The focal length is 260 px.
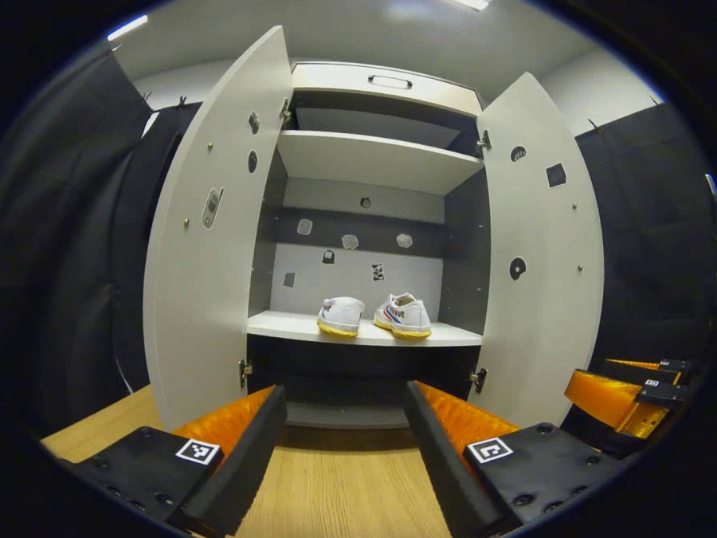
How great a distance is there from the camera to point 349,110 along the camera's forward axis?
2.028ft

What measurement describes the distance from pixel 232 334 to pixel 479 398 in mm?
528

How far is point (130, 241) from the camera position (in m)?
0.72

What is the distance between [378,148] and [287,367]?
0.73 metres

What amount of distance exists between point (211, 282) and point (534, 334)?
512 mm

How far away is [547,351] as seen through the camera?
0.31 meters

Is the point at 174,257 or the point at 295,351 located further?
the point at 295,351

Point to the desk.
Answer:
[330,490]

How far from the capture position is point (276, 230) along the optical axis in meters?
0.67

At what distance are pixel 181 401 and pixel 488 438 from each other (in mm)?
293

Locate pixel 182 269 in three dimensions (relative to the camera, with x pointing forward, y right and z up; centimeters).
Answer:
(21.7, -18.0, 0.1)

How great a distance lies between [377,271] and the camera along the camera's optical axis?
748 millimetres

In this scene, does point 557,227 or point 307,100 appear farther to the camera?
point 307,100

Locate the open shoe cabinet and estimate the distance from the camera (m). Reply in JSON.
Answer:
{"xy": [378, 160], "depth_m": 0.619}

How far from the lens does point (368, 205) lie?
74.0cm

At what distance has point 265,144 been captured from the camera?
1.366 feet

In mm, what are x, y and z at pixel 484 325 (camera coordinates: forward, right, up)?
(516, 288, -144)

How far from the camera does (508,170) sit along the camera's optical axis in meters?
0.45

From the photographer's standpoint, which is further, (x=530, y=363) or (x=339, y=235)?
(x=339, y=235)
